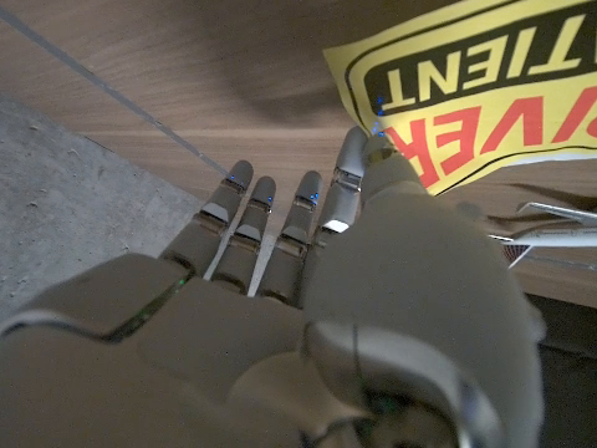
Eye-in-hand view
Question: How far is the point at x=14, y=217 from where the picture was taken in inches?
Answer: 14.0 inches

Question: distance from camera to the point at x=305, y=54 in inches?
Answer: 5.7 inches

Question: Depth check: is the point at x=159, y=159 in front of the point at x=301, y=47 from the camera's point of view?
Answer: No

Question: Need the camera-distance difference: the point at x=116, y=188 minus the point at x=314, y=49. (Unit: inches)
Answer: 12.4 inches

Question: depth of the point at x=163, y=65
(Unit: inches)
Answer: 7.5 inches

Question: How far does the point at x=301, y=47 sit from the point at x=14, y=217 in inches?
Answer: 17.2 inches

